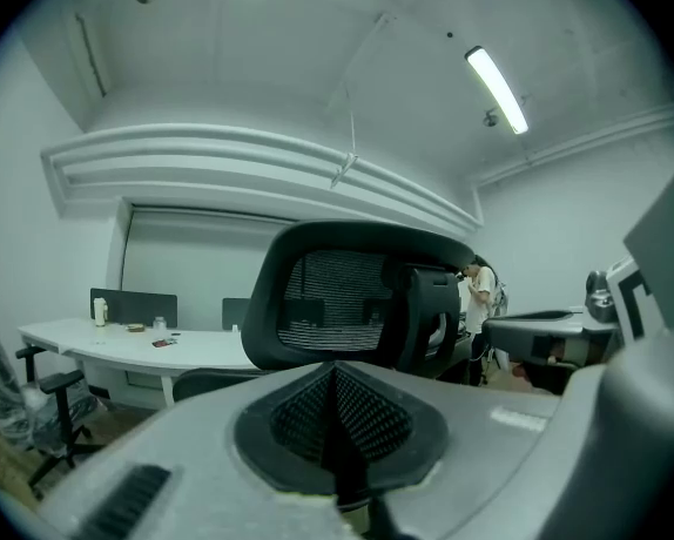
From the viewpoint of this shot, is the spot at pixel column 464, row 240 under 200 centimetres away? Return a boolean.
false
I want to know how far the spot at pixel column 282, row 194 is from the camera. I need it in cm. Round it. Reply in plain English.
The range from the camera to the spot at pixel column 282, row 194 is 149 centimetres.
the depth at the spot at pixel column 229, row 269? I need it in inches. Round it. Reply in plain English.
The spot at pixel column 229, row 269 lies at roughly 55 inches from the camera.
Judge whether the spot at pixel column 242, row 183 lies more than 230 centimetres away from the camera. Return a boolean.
false
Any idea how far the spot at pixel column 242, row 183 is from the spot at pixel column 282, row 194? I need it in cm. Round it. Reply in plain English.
The estimated distance from the spot at pixel column 282, row 194 to the spot at pixel column 242, row 183 is 36 centimetres.
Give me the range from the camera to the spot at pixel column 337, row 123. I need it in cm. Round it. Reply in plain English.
The spot at pixel column 337, row 123 has a depth from the camera of 177 centimetres.
